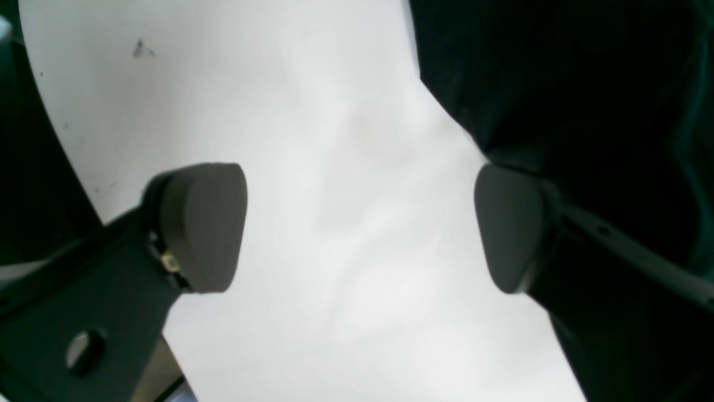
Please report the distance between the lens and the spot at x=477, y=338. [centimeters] 22.3 cm
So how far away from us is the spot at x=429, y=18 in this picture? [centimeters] 22.2 cm
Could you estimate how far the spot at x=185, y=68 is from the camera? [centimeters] 23.6 cm
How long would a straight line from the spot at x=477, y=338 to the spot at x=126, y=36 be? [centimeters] 35.5 cm
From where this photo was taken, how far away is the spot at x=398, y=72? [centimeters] 22.7 cm
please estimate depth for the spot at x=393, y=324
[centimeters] 22.6 cm
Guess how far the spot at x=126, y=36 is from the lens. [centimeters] 23.9 cm
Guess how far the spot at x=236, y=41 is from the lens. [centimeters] 23.3 cm
